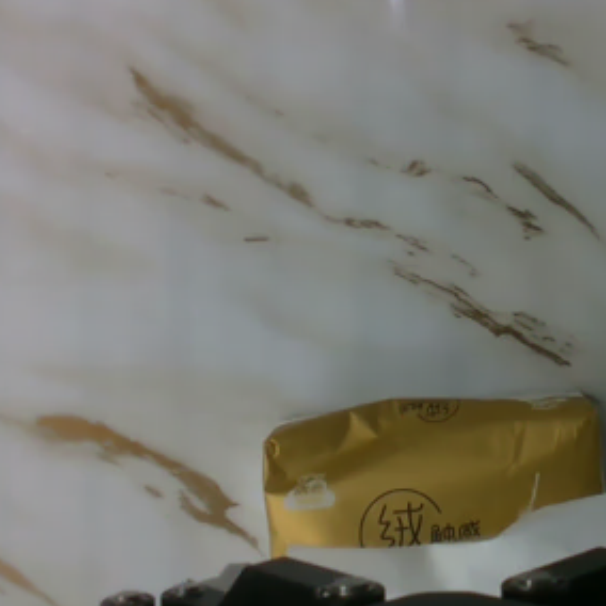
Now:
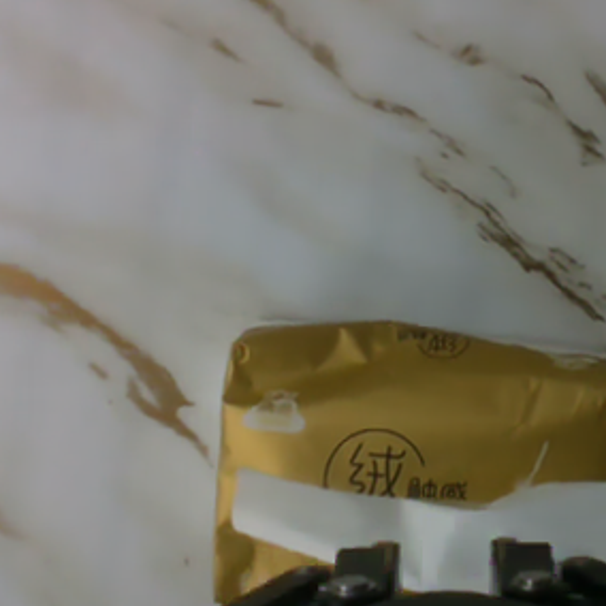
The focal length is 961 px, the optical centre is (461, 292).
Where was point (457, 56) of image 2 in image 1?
[406, 171]
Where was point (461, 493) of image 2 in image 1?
[476, 530]
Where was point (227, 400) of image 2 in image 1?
[267, 490]
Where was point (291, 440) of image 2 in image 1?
[326, 513]
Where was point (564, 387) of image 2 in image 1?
[543, 425]
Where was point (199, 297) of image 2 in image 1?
[227, 411]
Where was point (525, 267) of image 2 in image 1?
[495, 333]
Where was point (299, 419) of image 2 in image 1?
[330, 494]
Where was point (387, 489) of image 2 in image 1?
[413, 539]
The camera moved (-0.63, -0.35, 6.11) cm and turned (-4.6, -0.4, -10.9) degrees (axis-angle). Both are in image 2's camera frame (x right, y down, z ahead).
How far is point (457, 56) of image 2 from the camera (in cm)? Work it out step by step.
In image 1: (406, 171)
Lens distortion: small
Without the rotation = (406, 171) rotated by (4.6, 0.4, 10.9) degrees = (444, 84)
Parallax in y = 84 - 56 = 28 px
Pixels from centre = 84 - 292 = -208 px
Depth = (focal length * move down - pixels from centre * move ahead) / parallax = (961 * (-0.35) - (-208) * 6.11) / 28 = (-336.35 - (-1270.88)) / 28 = 934.53 / 28 = 33.4 cm
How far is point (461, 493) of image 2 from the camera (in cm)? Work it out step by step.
In image 1: (476, 530)
Lens distortion: small
Without the rotation = (476, 530) rotated by (4.6, 0.4, 10.9) degrees = (445, 449)
Parallax in y = 449 - 493 = -44 px
Pixels from centre = 449 - 292 = 157 px
Depth = (focal length * move down - pixels from centre * move ahead) / parallax = (961 * (-0.35) - 157 * 6.11) / (-44) = (-336.35 - 959.27) / (-44) = -1295.62 / (-44) = 29.4 cm
